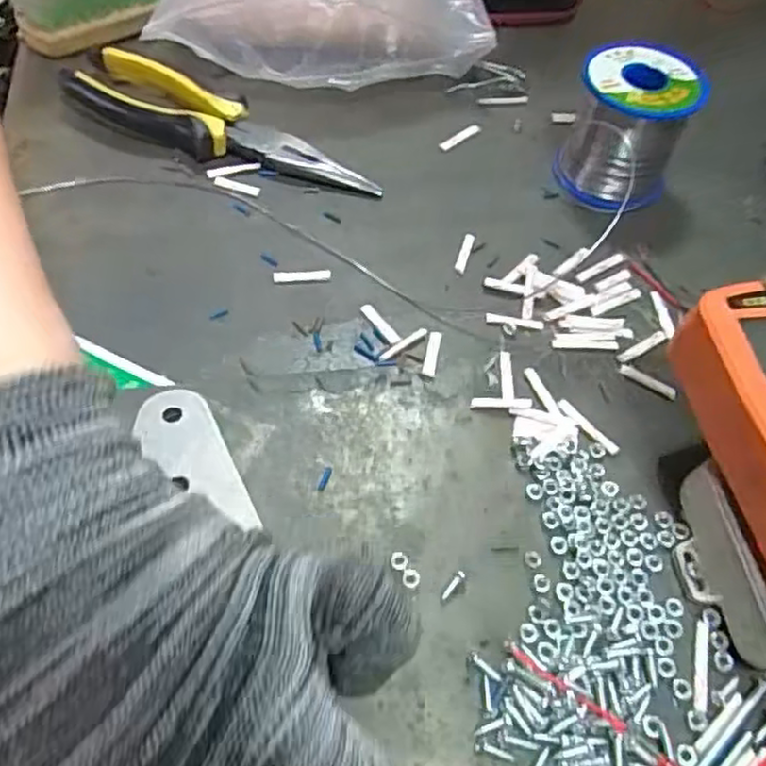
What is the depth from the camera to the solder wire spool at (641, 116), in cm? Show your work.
Edge pixels: (657, 44), (606, 212)
Actual size across the line of sight ~ 9.9 cm
Size in the image = sqrt((657 - 606)**2 + (212 - 44)**2) = 176 px
Focal length ~ 700 px
Distance = focal length * actual size / size in the image = 700 * 9.9 / 176 = 39.4 cm
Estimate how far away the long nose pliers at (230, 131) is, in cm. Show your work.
Edge pixels: (79, 69), (378, 197)
Actual size across the line of sight ~ 18.7 cm
Size in the image = sqrt((378 - 79)**2 + (197 - 69)**2) = 325 px
Distance = focal length * actual size / size in the image = 700 * 18.7 / 325 = 40.3 cm
